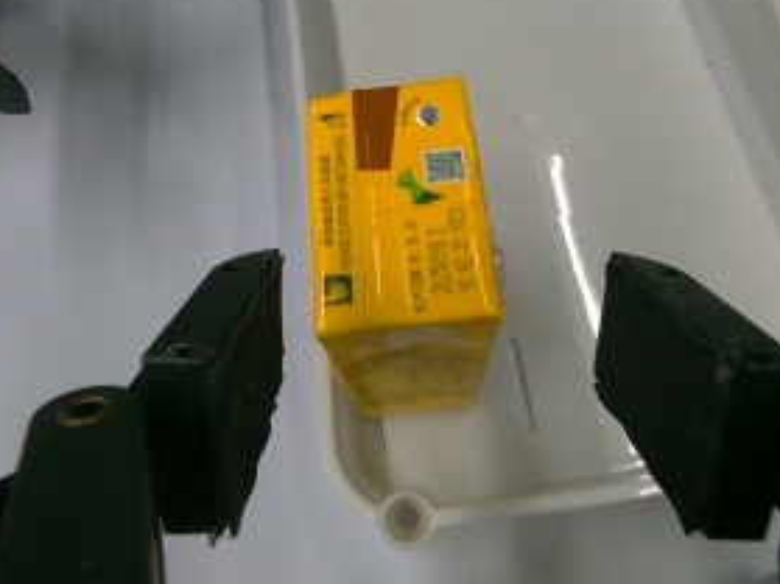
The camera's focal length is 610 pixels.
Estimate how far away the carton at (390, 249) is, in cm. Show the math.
True size ~ 3.9 cm
Edge pixels: (312, 258), (489, 239)
Size in the image = sqrt((489 - 312)**2 + (258 - 239)**2) = 178 px
Depth = focal length * true size / size in the image = 610 * 3.9 / 178 = 13.4 cm
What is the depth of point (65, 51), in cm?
30.2
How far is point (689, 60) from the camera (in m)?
0.28
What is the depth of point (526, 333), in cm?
23.1
